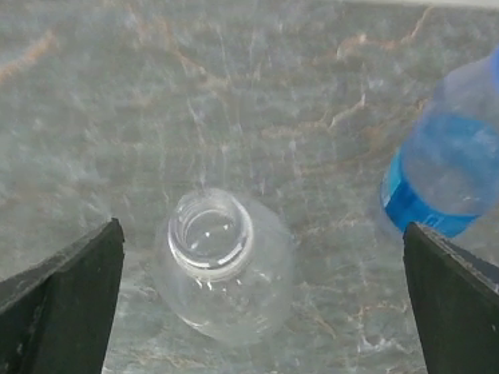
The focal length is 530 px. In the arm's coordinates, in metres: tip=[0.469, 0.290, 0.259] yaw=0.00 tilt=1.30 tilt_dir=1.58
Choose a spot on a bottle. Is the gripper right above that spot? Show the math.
Bottle: at (462, 155)
Spot straight below the gripper: (269, 338)
Offset right in the picture: about 0.093 m
Offset up in the picture: about 0.065 m
Picture right, in the arm's axes = (cos(yaw), sin(yaw)) = (cos(0.00), sin(0.00)) = (1.000, 0.000)
Picture up, in the arm's axes = (-sin(yaw), cos(yaw)) = (0.000, 1.000)
Move = offset right * picture right + offset up * picture up = 0.093 * (1.000, 0.000) + 0.065 * (0.000, 1.000) = (0.093, 0.065) m
Target = tip + move = (0.469, 0.290) + (0.093, 0.065) = (0.562, 0.355) m
Distance to move = sqrt(0.093^2 + 0.065^2) = 0.113 m
Lined up (within 0.02 m)? 0.113 >= 0.02, so no
